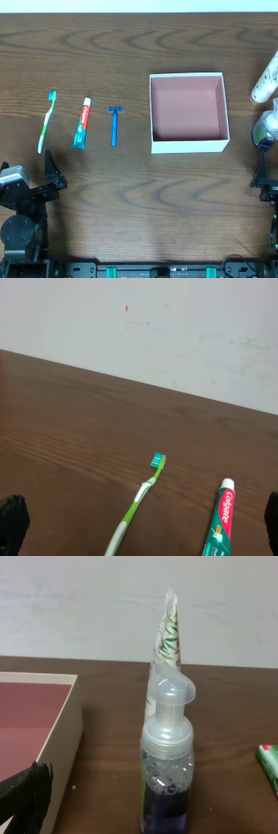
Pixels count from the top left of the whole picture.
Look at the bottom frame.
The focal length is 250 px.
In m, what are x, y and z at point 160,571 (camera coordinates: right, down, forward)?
(0.044, -0.253, 0.507)

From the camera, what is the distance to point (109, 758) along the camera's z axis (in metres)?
0.344

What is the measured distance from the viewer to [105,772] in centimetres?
32.5

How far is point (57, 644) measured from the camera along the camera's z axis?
0.605m

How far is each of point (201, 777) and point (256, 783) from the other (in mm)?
70

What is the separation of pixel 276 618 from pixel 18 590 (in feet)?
1.835

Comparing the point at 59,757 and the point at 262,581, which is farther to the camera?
the point at 262,581

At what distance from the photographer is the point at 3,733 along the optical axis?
38.4 centimetres

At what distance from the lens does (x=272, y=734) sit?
38.4 centimetres

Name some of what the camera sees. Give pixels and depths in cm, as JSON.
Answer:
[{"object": "white tube", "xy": [163, 637], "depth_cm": 25.4}, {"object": "pump bottle", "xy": [166, 768], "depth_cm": 18.7}]

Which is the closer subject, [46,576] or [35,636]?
[46,576]

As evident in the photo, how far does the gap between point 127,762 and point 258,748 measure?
180mm

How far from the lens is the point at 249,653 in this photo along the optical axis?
0.587 meters

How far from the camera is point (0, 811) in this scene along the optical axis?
0.076 m

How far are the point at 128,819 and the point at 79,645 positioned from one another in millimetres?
435

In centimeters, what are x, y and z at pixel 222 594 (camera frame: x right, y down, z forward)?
(18.1, -21.9, 52.0)

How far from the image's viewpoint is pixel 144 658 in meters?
0.613

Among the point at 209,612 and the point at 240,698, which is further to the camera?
the point at 209,612
